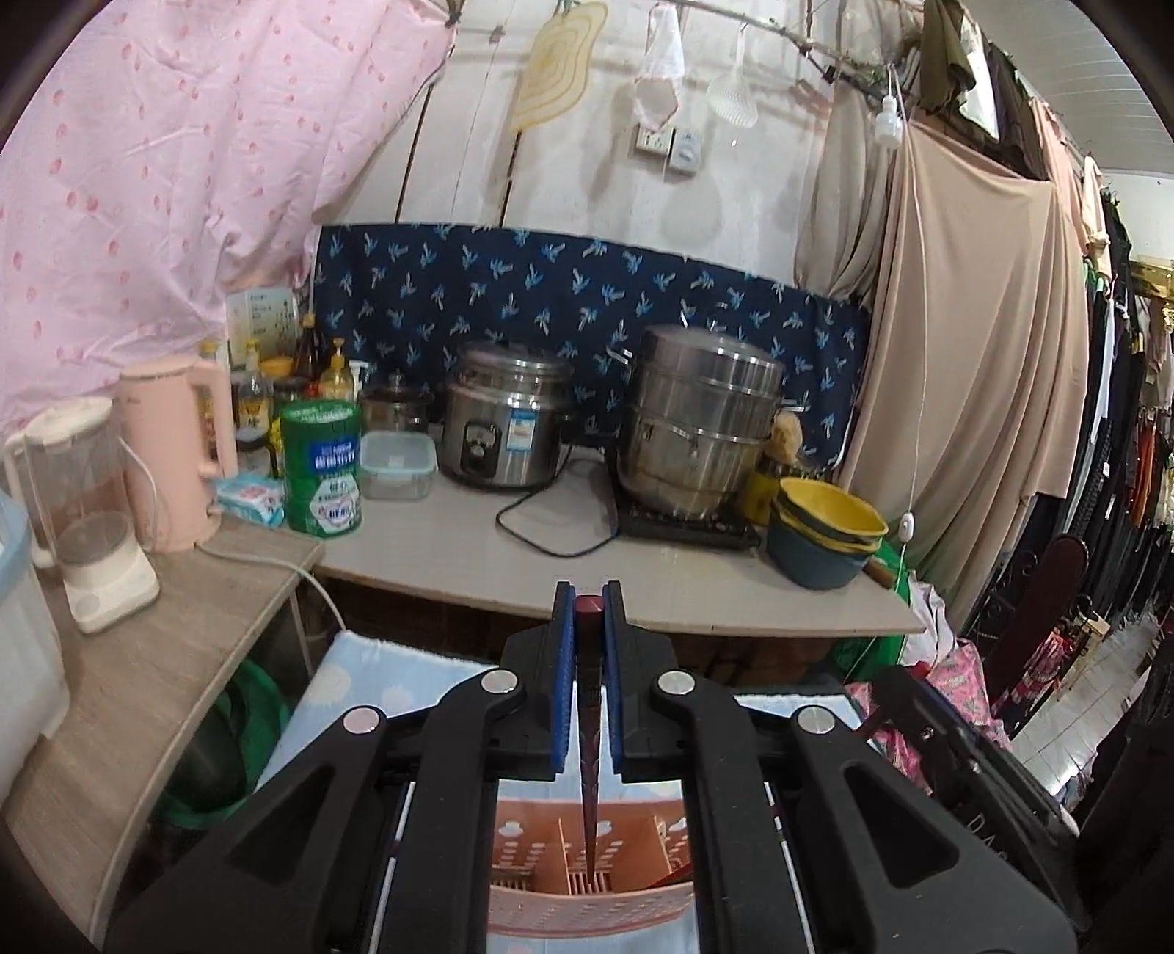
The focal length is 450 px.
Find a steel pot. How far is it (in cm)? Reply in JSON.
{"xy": [507, 398], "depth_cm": 77.9}
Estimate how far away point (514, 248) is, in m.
0.924
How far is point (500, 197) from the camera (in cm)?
97.0
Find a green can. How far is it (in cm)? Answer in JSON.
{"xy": [320, 432], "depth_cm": 52.4}
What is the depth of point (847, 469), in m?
1.017
